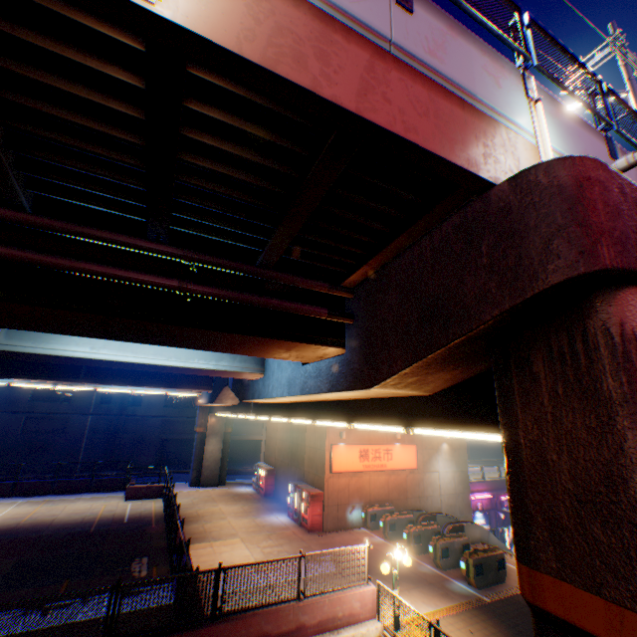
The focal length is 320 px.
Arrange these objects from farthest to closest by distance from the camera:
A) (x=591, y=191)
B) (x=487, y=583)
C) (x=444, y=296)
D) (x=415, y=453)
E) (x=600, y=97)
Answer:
(x=415, y=453)
(x=487, y=583)
(x=600, y=97)
(x=444, y=296)
(x=591, y=191)

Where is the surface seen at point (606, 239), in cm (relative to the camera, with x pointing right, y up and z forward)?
(276, 76, 305)

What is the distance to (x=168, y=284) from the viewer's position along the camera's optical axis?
4.87 metres

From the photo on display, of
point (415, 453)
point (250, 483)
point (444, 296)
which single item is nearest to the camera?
point (444, 296)

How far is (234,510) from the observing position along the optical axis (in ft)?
70.6

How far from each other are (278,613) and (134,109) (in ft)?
40.3

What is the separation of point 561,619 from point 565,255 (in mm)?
3498

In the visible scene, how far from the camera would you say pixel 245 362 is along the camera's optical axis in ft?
35.8

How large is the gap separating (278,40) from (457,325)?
3526 mm

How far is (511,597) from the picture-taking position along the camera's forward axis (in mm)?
12070

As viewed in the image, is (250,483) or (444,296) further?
(250,483)

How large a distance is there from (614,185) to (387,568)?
38.4ft

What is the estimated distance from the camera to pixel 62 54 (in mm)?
2857

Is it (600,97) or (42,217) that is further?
(600,97)

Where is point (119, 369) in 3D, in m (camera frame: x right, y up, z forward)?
(-11.67, -3.01, 18.72)

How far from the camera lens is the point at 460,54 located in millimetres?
4266

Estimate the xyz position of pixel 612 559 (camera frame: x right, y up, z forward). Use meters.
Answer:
(2.57, -2.11, 2.78)

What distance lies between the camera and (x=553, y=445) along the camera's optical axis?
332cm

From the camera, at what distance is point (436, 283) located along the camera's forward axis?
4.45m

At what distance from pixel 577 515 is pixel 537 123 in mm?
5186

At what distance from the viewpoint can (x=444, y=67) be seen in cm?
399

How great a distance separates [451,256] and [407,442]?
2084 cm

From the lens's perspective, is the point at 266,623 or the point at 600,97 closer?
the point at 600,97
